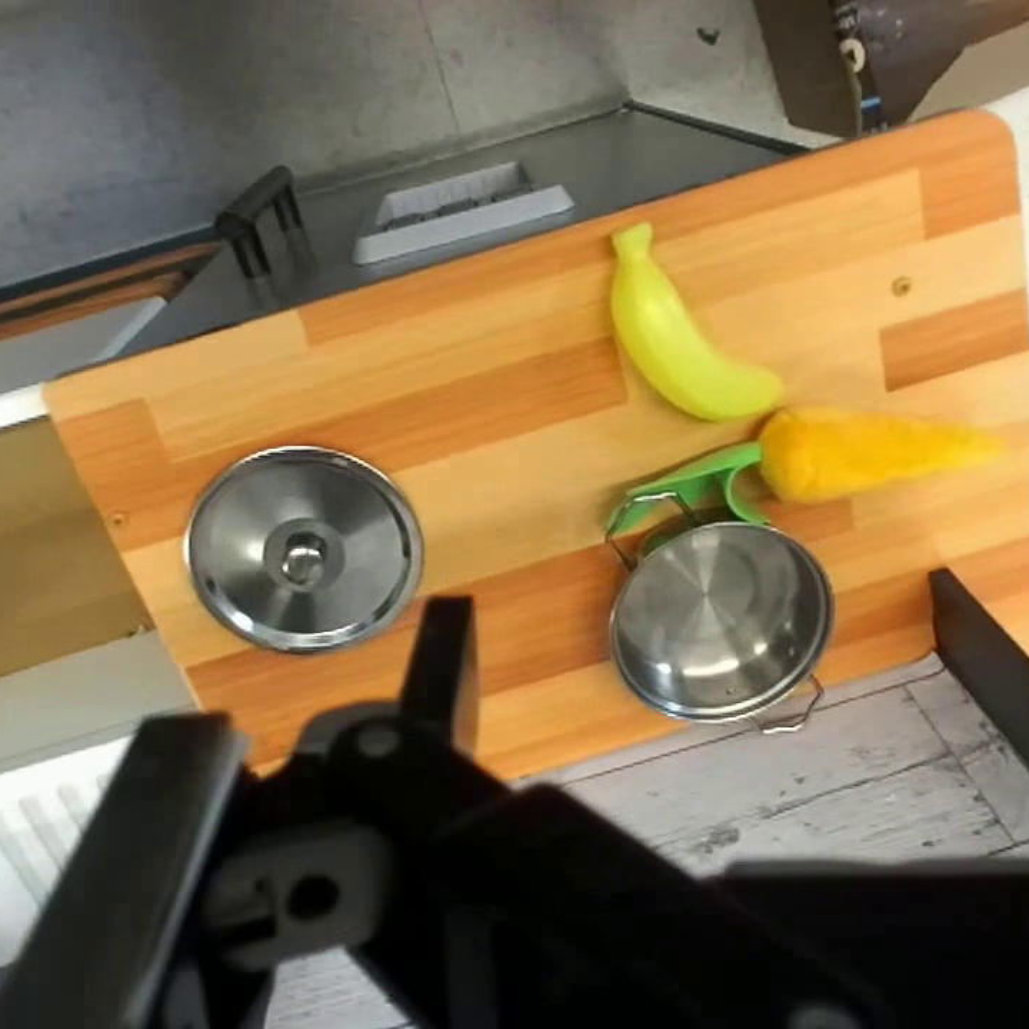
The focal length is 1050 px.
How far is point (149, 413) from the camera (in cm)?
42.3
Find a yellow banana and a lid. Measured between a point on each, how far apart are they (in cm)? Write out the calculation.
Yellow banana: at (718, 388), depth ≈ 42.3 cm
Lid: at (305, 533), depth ≈ 44.9 cm
Offset across the image ≈ 18.3 cm
Depth offset = 44.9 - 42.3 = 2.6 cm
Straight-line distance = sqrt(offset across the image^2 + depth offset^2) = sqrt(18.3^2 + 2.6^2) = 18.5 cm
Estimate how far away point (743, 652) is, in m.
0.495
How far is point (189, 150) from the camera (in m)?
0.923
